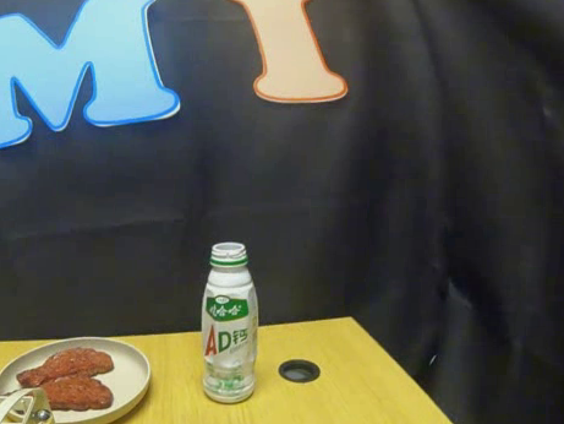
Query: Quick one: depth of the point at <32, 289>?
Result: 54.9 cm
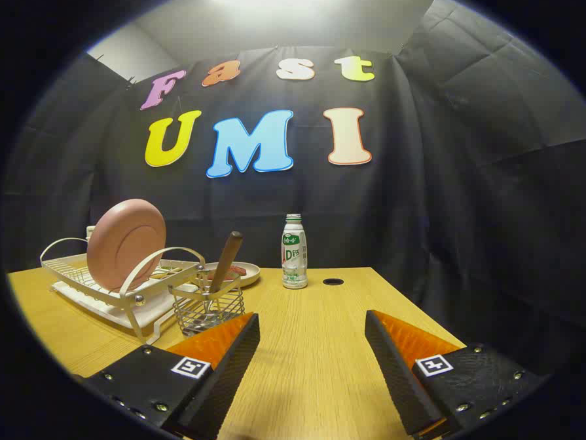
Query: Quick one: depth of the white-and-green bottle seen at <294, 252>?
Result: 47.4 cm
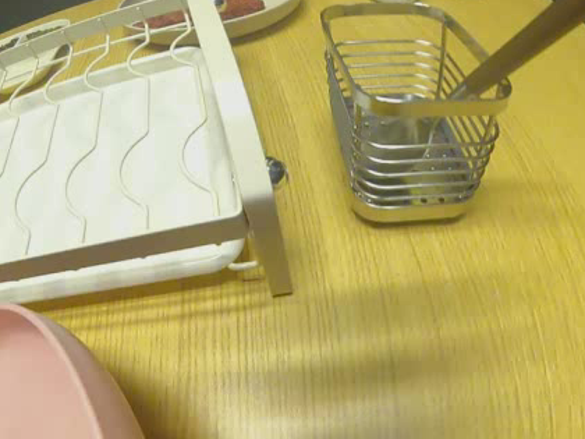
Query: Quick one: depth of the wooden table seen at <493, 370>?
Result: 19.2 cm
